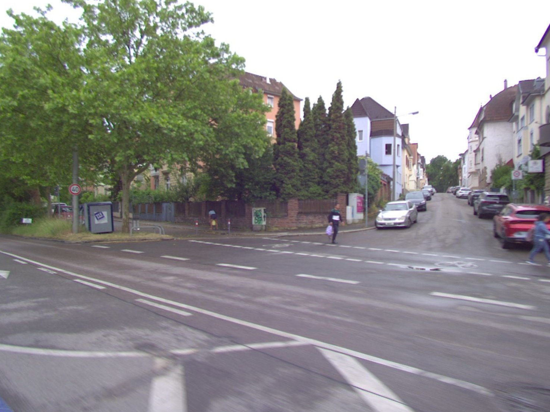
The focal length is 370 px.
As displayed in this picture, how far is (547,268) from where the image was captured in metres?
9.89

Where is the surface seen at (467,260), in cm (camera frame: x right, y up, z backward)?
(563, -155, -1087)

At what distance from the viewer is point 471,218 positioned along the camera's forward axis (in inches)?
920

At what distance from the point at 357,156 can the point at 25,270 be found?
809 inches

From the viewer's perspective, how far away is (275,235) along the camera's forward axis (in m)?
19.4

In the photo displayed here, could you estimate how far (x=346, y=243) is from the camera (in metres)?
15.6

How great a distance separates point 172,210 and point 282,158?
48.4ft

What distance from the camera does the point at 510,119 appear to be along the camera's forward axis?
5013cm

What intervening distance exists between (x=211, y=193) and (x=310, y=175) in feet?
26.8

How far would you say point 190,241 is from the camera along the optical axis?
17.4m

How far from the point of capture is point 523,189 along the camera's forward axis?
3228 centimetres

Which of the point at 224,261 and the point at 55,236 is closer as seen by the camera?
the point at 224,261

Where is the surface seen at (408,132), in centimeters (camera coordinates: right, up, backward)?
(2479, 1315, -6880)

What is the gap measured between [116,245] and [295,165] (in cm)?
1056

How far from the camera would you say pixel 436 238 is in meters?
15.6

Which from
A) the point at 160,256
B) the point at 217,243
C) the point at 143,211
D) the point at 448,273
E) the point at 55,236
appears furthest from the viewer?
the point at 143,211

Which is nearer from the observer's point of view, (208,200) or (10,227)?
(208,200)

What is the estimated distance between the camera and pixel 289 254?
40.6 ft

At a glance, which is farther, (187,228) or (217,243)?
(187,228)

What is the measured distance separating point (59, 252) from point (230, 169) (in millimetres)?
9763

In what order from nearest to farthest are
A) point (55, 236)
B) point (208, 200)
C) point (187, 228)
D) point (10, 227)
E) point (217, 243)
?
1. point (217, 243)
2. point (55, 236)
3. point (187, 228)
4. point (208, 200)
5. point (10, 227)

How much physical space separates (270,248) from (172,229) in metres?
14.2

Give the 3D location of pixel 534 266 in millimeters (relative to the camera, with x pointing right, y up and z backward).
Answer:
(7145, -1607, -10175)
